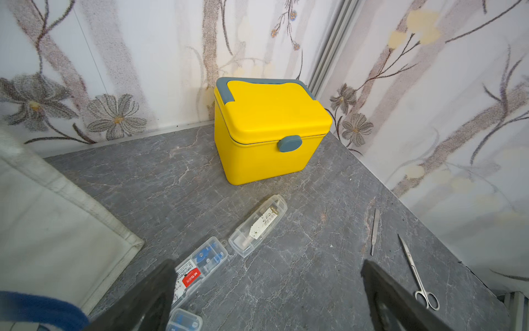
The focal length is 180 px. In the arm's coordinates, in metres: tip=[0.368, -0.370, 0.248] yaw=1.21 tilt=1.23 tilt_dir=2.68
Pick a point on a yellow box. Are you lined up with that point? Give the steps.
Yellow box: pixel (272, 123)
Spot straight below the gripper: (222, 317)
Gap right in the image ≈ 0.028 m
Gap up in the image ≈ 0.223 m
Image right, in the arm's axes = (cos(yaw), sin(yaw)) = (cos(1.21), sin(1.21)) = (0.353, 0.936)
Image up, in the arm's axes = (-sin(yaw), cos(yaw)) = (-0.936, 0.353)
Move = gap right · image right + gap up · image up = 0.028 · (0.353, 0.936) + 0.223 · (-0.936, 0.353) = (-0.199, 0.105) m
Goal = tip + move = (0.368, -0.370) + (-0.199, 0.105) = (0.169, -0.265) m
Length of the move = √((-0.199)² + 0.105²) = 0.225 m
Lined up (within 0.02 m)? 0.225 ≥ 0.02, so no
